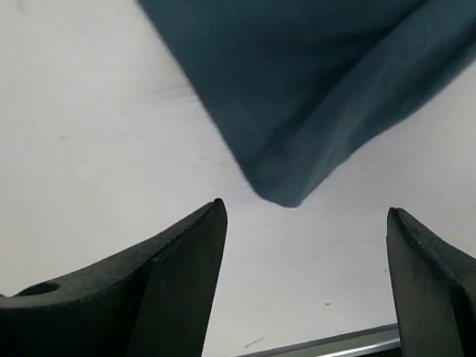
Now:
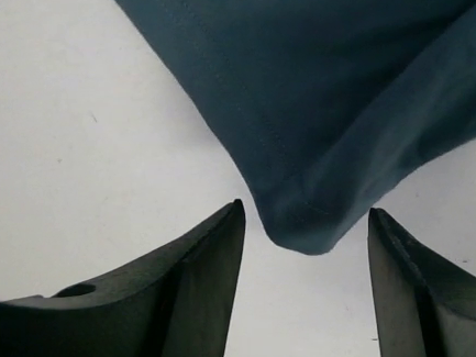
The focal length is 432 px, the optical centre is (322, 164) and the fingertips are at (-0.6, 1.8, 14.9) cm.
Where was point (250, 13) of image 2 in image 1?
[244, 18]
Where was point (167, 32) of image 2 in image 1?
[177, 28]
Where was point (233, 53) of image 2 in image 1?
[228, 47]
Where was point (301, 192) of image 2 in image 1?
[279, 158]
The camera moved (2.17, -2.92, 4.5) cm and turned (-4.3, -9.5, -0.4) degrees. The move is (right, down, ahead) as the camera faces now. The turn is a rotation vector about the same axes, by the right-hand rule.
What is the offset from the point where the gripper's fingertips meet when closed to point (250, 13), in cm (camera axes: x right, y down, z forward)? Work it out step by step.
In image 1: (244, 18)
Lens distortion: small
Corrected for the turn = (244, 18) rotated by (4.3, 9.5, 0.4) degrees = (316, -17)
Parallax in x = 316 - 250 = 66 px
Pixels from centre = 316 - 322 = -6 px
Depth = (focal length * move right - pixels from centre * move ahead) / parallax = (432 * 2.17 - (-6) * 4.5) / 66 = (937.44 - (-27)) / 66 = 964.44 / 66 = 14.6 cm
Right of the camera = (x - centre x) * depth / focal length = (250 - 322) * 14.6 / 432 = -2.4 cm
Down from the camera = (y - centre y) * depth / focal length = (13 - 164) * 14.6 / 432 = -5.1 cm
Offset = (right, down, depth) - fingertips = (-2.4, -5.1, 14.6) - (-0.6, 1.8, 14.9) = (-1.8, -6.9, -0.3) cm
If I closed now, would that point be between the fingertips? no
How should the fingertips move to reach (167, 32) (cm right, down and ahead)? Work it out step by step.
In image 1: (177, 28)
Lens distortion: small
Corrected for the turn = (177, 28) rotated by (4.3, 9.5, 0.4) degrees = (251, -3)
Parallax in x = 251 - 167 = 84 px
Pixels from centre = 251 - 322 = -71 px
Depth = (focal length * move right - pixels from centre * move ahead) / parallax = (432 * 2.17 - (-71) * 4.5) / 84 = (937.44 - (-319.5)) / 84 = 1256.94 / 84 = 15.0 cm
Right of the camera = (x - centre x) * depth / focal length = (167 - 322) * 15.0 / 432 = -5.4 cm
Down from the camera = (y - centre y) * depth / focal length = (32 - 164) * 15.0 / 432 = -4.6 cm
Offset = (right, down, depth) - fingertips = (-5.4, -4.6, 15.0) - (-0.6, 1.8, 14.9) = (-4.8, -6.4, 0.1) cm
If I closed now, would that point be between the fingertips? no
